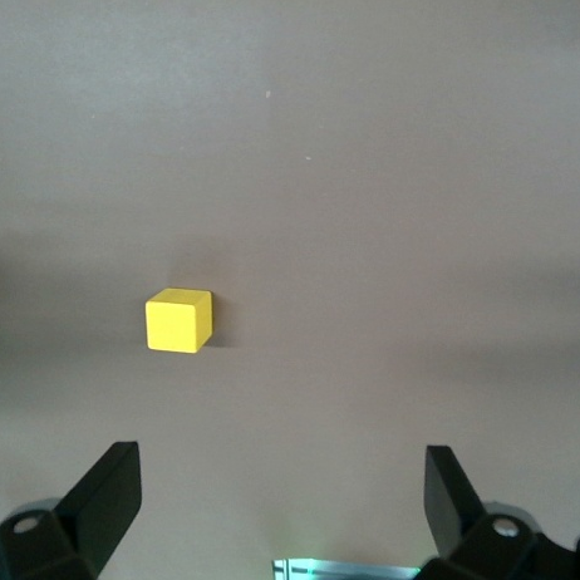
If the hand keeps moving straight where it points, how far until the fingertips are level with the block? Tell me briefly. Answer: That'd be 29.8 centimeters.
Is the block left or right of the gripper, and by how much? Tell me briefly. Answer: It's 11.9 centimeters left.
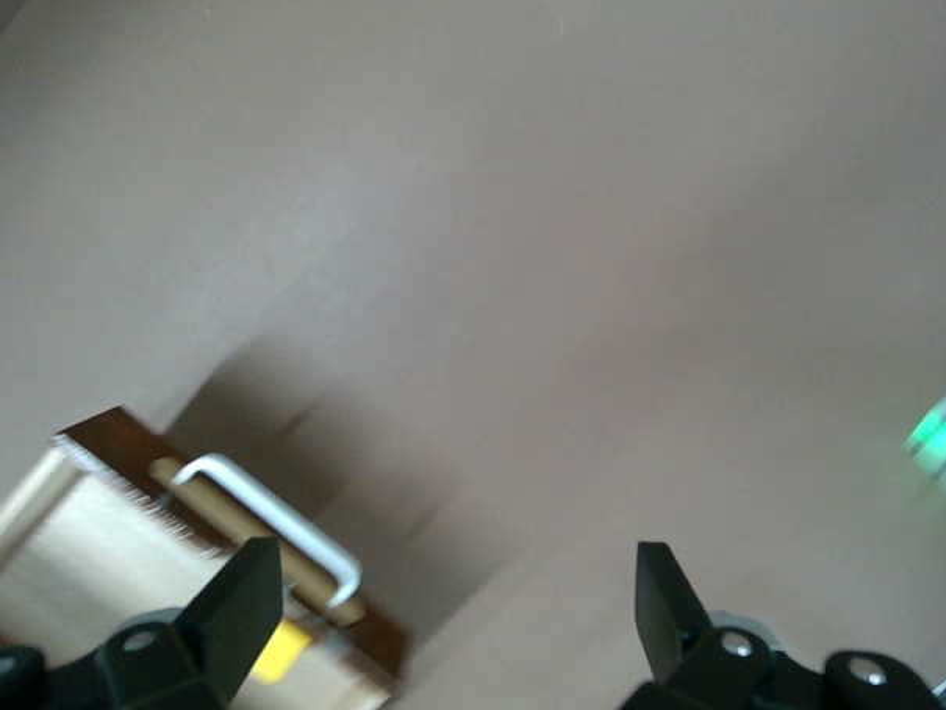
If the hand keeps moving straight where it points, how far until the fingertips are level with the white handle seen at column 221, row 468? Tell me briefly. Answer: That'd be 31.7 centimeters.
Is the white handle left or right of the gripper, and by how much? Tell me briefly. Answer: It's 21.5 centimeters left.
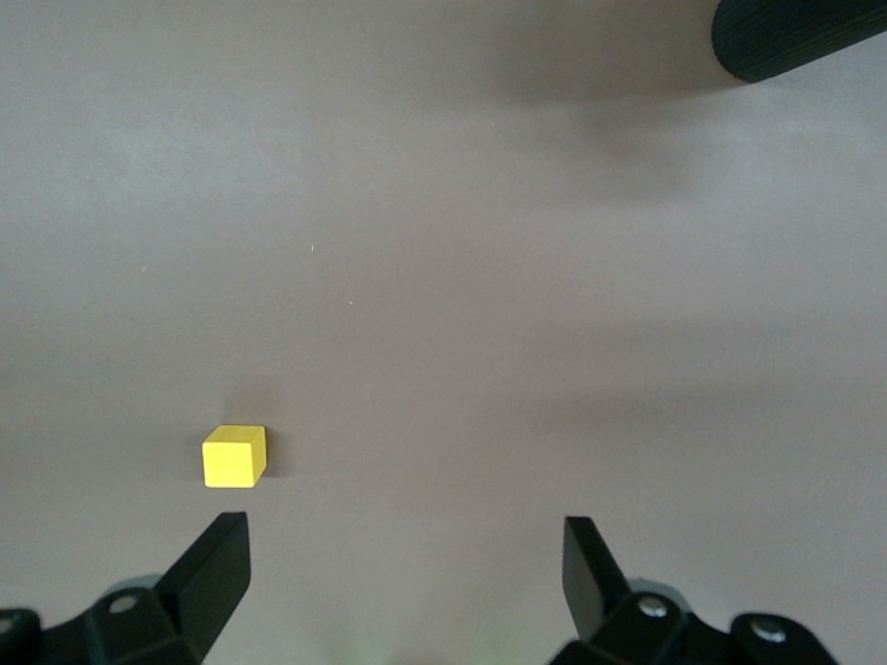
If the hand keeps moving straight where it points, how far until the fingertips are level with the block? Tell me briefly. Answer: That'd be 37.0 centimeters.
Is the block left or right of the gripper, and by how much? Tell me briefly. Answer: It's 19.9 centimeters left.
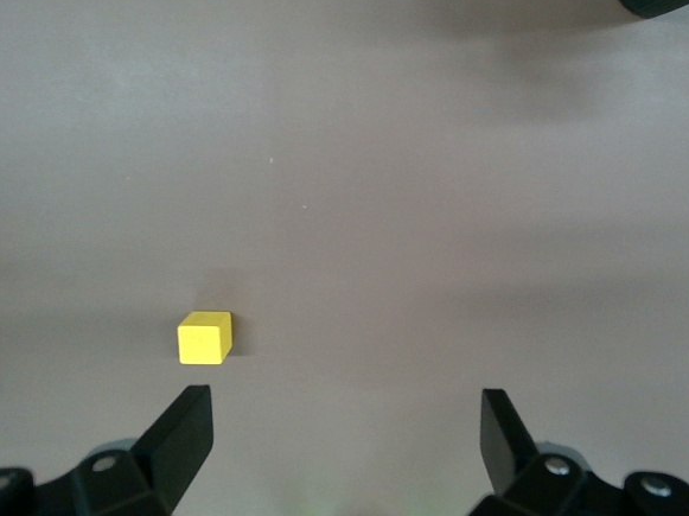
If the hand keeps moving straight where it points, how far until the fingertips are level with the block? Tell me briefly. Answer: That'd be 37.2 centimeters.
Is the block left or right of the gripper, and by how much? Tell me briefly. Answer: It's 19.4 centimeters left.
